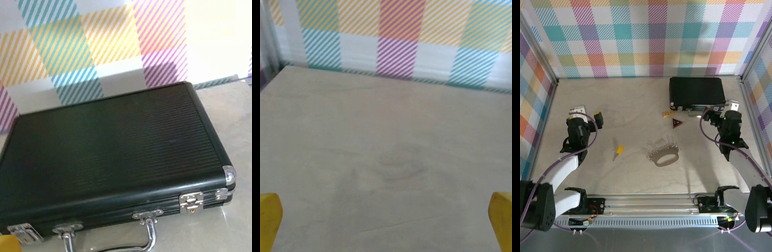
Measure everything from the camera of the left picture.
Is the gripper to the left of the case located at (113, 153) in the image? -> No
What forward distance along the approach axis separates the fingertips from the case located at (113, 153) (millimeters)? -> 210
